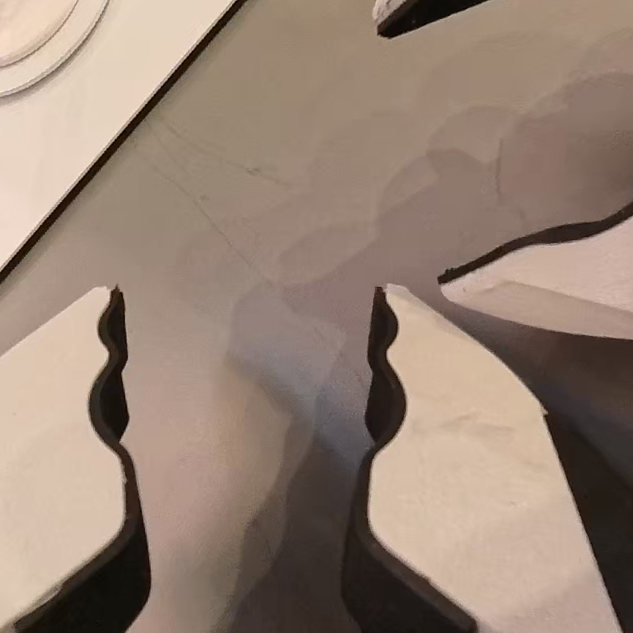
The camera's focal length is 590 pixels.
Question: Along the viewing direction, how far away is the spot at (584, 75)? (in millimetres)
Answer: around 160 mm

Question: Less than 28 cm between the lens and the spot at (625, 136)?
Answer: yep

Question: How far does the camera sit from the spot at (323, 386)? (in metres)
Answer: around 0.152 m

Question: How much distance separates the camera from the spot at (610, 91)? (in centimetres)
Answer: around 15.7 cm

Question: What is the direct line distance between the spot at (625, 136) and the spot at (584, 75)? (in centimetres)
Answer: around 2.0 cm

